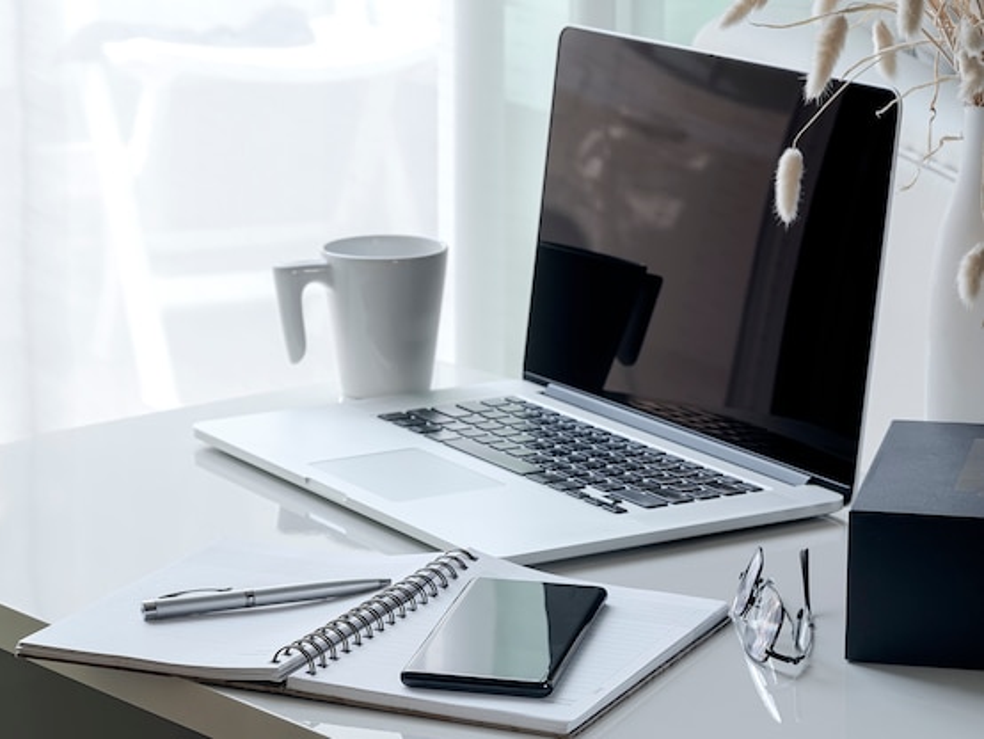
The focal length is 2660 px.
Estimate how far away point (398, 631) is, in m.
1.357
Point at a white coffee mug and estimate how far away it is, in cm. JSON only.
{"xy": [372, 309], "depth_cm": 177.8}
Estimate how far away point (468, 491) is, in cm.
158.6
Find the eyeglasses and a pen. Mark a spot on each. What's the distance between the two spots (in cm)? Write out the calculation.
Eyeglasses: pixel (771, 615), depth: about 136.6 cm
Pen: pixel (251, 597), depth: about 138.7 cm
Offset across the image: about 26.9 cm
Depth offset = 138.7 - 136.6 = 2.1 cm
Straight-line distance = sqrt(offset across the image^2 + depth offset^2) = sqrt(26.9^2 + 2.1^2) = 27.0 cm
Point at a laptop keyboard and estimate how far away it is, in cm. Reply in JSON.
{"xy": [569, 453], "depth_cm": 165.7}
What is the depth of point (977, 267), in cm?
143.0
